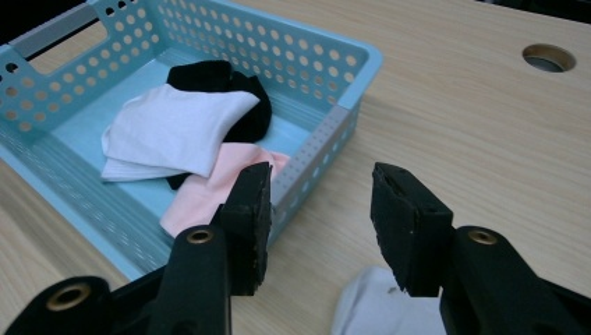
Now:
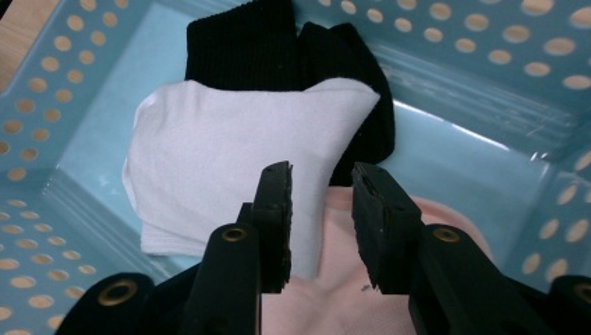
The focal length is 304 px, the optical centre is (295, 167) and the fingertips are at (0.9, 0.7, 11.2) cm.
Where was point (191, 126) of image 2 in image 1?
[160, 101]
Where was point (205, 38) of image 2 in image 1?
[179, 72]
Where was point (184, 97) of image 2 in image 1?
[160, 90]
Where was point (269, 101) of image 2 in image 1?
[204, 93]
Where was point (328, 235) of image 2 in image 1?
[219, 159]
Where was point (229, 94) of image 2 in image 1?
[185, 92]
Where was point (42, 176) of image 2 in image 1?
[38, 135]
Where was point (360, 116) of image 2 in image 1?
[247, 106]
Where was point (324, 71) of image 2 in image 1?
[236, 89]
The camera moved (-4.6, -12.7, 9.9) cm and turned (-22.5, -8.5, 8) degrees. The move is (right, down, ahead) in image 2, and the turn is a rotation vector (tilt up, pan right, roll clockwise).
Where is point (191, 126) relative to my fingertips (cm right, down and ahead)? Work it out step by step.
In image 1: (160, 101)
Lens distortion: small
With the camera's turn undone = (160, 101) rotated by (22.5, 8.5, -8) degrees = (177, -14)
Shift in y = -14 − 126 = -140 px
Pixels from centre = -14 − 167 = -181 px
Depth = (focal length × move down − pixels from centre × move ahead) / shift = (304 × (-12.7) − (-181) × 9.9) / (-140) = (-3860.8 − (-1791.9)) / (-140) = -2068.9 / (-140) = 14.8 cm
Right of the camera = (x − centre x) × depth / focal length = (191 − 295) × 14.8 / 304 = -5.1 cm
Down from the camera = (y − centre y) × depth / focal length = (126 − 167) × 14.8 / 304 = -2.0 cm
From the fingertips = (right, down, depth) − fingertips = (-5.1, -2.0, 14.8) − (0.9, 0.7, 11.2) = (-6.0, -2.7, 3.6) cm
Between the fingers? no
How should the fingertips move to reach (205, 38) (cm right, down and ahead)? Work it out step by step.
In image 1: (179, 72)
Lens distortion: small
With the camera's turn undone = (179, 72) rotated by (22.5, 8.5, -8) degrees = (186, -57)
Shift in y = -57 − 38 = -95 px
Pixels from centre = -57 − 167 = -224 px
Depth = (focal length × move down − pixels from centre × move ahead) / shift = (304 × (-12.7) − (-224) × 9.9) / (-95) = (-3860.8 − (-2217.6)) / (-95) = -1643.2 / (-95) = 17.3 cm
Right of the camera = (x − centre x) × depth / focal length = (205 − 295) × 17.3 / 304 = -5.1 cm
Down from the camera = (y − centre y) × depth / focal length = (38 − 167) × 17.3 / 304 = -7.3 cm
From the fingertips = (right, down, depth) − fingertips = (-5.1, -7.3, 17.3) − (0.9, 0.7, 11.2) = (-6.0, -8.0, 6.1) cm
Between the fingers? no
